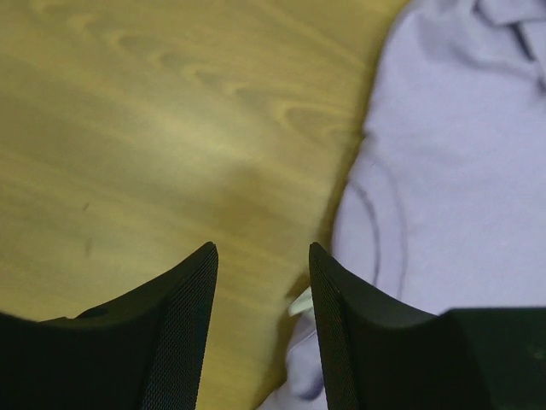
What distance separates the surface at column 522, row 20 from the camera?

232 millimeters

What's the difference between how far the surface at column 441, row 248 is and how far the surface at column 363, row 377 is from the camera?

184 millimeters

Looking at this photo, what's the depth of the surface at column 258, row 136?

221 millimeters

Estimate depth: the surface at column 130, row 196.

215 millimeters

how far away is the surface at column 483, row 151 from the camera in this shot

242 millimeters

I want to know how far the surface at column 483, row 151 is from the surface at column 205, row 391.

264 millimeters

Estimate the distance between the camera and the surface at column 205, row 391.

234 millimeters

